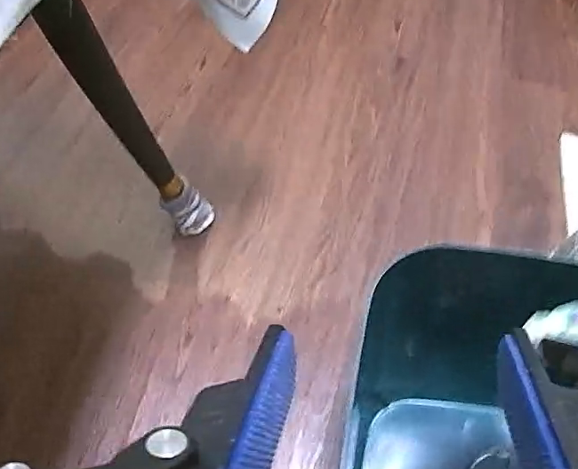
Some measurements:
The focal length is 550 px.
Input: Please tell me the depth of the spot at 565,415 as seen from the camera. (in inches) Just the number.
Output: 3.3
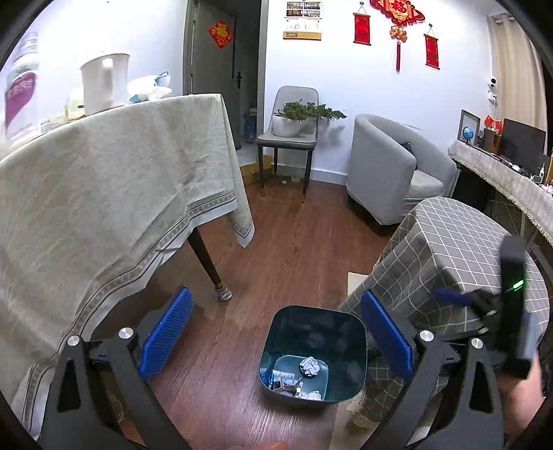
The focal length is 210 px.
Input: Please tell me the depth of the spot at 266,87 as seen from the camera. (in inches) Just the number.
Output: 60.0
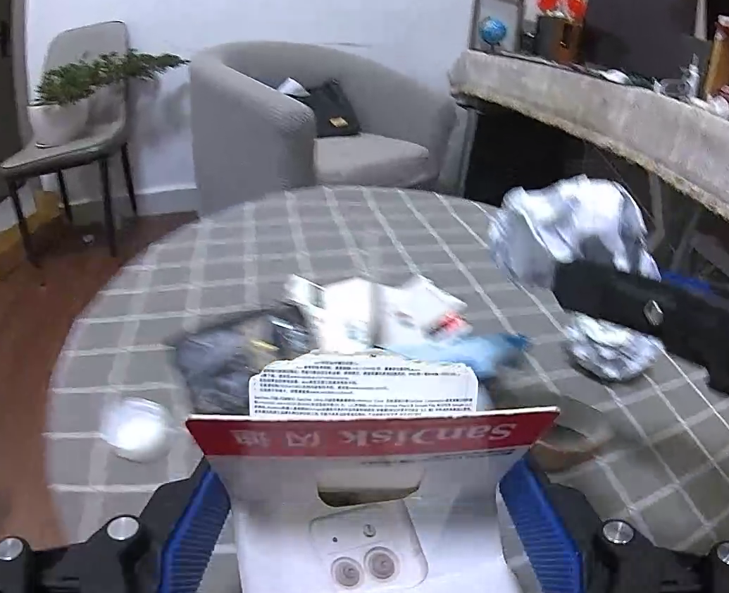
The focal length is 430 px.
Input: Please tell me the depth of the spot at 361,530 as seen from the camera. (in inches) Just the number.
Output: 3.9
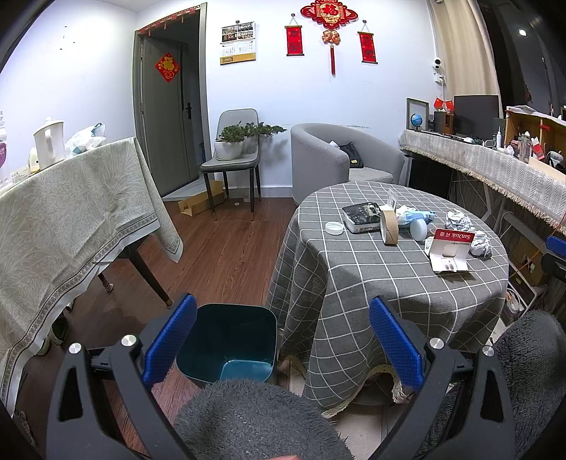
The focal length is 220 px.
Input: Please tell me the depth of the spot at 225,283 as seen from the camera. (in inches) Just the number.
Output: 39.7
